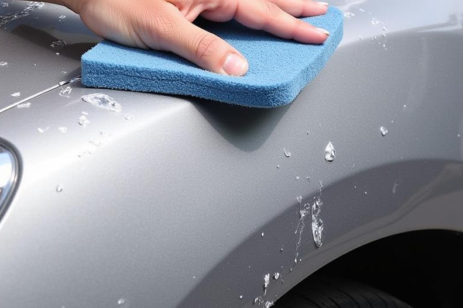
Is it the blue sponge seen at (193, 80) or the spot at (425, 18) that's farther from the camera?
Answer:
The spot at (425, 18) is more distant.
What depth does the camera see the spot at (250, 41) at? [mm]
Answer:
Roughly 910 millimeters from the viewpoint.
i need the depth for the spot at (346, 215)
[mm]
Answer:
Around 904 millimeters.
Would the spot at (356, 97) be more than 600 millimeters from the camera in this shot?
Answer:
yes
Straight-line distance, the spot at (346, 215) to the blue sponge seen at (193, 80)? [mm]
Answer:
Roughly 159 millimeters.
